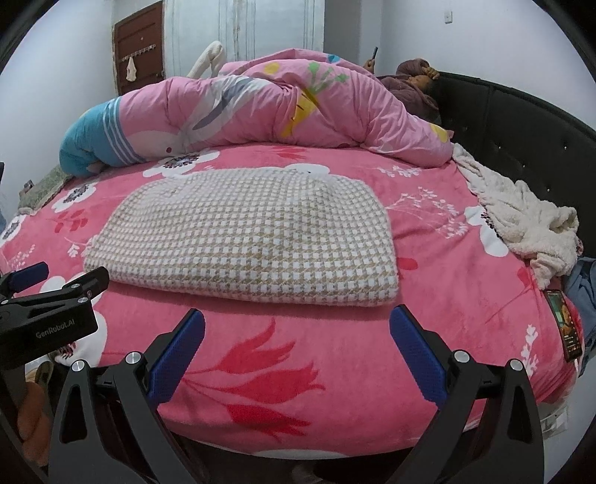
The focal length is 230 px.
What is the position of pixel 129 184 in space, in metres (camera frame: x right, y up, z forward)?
(-0.480, 0.180, 0.522)

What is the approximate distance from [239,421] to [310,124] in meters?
0.706

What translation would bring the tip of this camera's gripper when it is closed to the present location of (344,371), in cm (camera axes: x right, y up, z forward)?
(4.7, -8.7, 7.0)

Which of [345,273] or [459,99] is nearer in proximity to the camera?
[345,273]

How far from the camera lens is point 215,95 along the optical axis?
56.6cm

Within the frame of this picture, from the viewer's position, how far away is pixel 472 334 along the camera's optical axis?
0.207m

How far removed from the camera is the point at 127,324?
21.8 centimetres

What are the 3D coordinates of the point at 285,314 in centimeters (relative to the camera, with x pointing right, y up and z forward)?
(-1.1, -7.6, 24.7)

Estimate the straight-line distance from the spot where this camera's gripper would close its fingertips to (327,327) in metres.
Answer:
0.122

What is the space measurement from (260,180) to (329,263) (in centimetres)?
19.1

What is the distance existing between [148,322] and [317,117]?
2.169 feet

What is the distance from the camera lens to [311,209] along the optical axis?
0.984ft

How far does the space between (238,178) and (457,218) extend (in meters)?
0.448

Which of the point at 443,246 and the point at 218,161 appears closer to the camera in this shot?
the point at 443,246

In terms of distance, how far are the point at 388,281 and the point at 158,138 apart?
76.7 cm

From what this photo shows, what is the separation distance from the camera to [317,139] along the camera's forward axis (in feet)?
2.164

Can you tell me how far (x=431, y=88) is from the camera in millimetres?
821

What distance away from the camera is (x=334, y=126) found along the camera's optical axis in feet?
2.112

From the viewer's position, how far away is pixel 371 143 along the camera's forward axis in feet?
2.178

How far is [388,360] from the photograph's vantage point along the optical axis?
204 mm

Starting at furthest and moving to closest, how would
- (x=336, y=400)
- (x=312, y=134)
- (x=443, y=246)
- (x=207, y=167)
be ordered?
1. (x=312, y=134)
2. (x=207, y=167)
3. (x=443, y=246)
4. (x=336, y=400)

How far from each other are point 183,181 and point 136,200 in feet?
0.328

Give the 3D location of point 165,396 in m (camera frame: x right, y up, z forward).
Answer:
(-0.049, -0.056, 0.062)

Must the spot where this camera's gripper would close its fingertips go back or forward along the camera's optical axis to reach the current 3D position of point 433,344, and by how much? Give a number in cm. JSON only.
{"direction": "back", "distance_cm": 5.4}

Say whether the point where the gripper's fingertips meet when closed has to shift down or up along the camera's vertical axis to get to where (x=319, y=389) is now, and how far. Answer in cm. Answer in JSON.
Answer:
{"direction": "down", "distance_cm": 10.0}

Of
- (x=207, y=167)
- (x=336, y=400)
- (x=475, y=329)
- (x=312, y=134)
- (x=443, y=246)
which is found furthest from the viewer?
(x=312, y=134)

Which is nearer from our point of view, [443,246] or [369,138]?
[443,246]
